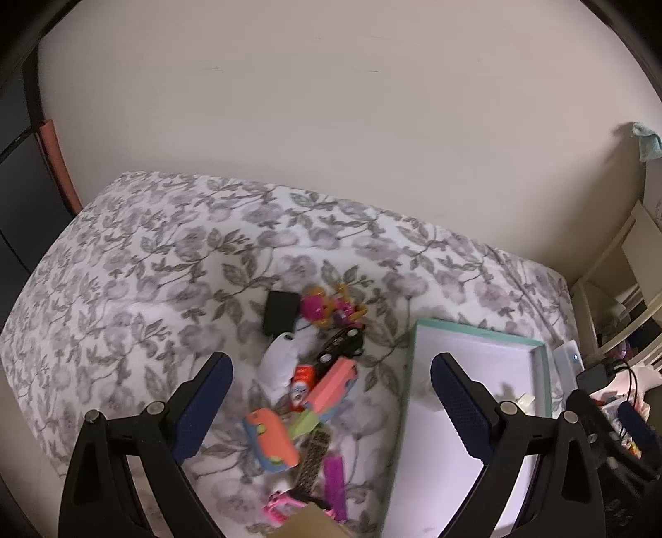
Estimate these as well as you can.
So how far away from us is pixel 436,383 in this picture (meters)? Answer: 0.105 meters
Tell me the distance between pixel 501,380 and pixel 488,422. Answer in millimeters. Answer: 299 millimeters
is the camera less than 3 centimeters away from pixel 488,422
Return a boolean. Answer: False
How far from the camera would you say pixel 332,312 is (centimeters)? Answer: 31.2 centimeters
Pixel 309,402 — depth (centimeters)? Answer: 22.8 centimeters
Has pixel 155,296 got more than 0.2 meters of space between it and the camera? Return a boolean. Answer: True
